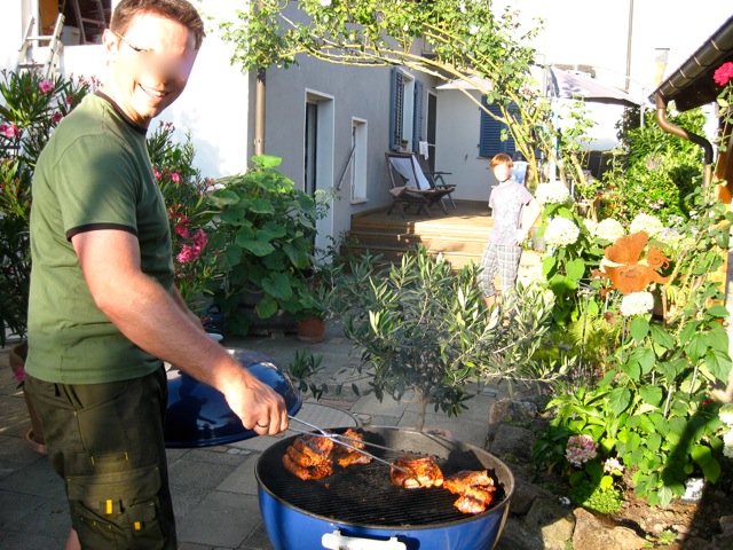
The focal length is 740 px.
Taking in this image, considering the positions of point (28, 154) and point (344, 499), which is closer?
point (344, 499)

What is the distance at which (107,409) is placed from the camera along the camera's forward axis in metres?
1.92

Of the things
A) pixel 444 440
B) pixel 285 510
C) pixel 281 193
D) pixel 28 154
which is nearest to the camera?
pixel 285 510

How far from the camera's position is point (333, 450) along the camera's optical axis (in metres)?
2.87

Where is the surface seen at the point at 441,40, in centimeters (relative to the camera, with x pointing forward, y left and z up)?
(800, -81, 254)

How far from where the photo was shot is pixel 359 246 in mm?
10844

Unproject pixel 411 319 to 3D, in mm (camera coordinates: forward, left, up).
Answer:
(3379, -207, -202)

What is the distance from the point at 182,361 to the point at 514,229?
19.7ft

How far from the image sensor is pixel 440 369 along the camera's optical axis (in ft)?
10.8

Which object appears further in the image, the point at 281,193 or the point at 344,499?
the point at 281,193

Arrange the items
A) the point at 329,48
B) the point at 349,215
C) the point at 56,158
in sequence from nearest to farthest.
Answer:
the point at 56,158, the point at 329,48, the point at 349,215

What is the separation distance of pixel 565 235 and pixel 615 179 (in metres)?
6.35

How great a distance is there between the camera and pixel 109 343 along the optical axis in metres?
1.92

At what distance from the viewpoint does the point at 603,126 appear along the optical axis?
16766 millimetres

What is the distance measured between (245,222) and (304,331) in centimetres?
126

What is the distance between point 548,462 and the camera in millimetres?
3738

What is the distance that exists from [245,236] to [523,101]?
334 centimetres

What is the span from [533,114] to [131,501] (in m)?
6.75

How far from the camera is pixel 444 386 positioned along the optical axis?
10.7ft

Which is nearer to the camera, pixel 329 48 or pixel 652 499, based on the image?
pixel 652 499

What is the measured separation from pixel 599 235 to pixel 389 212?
25.5 ft

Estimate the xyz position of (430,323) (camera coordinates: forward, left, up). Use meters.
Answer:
(3.36, -0.29, -0.22)

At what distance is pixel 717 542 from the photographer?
2896 mm
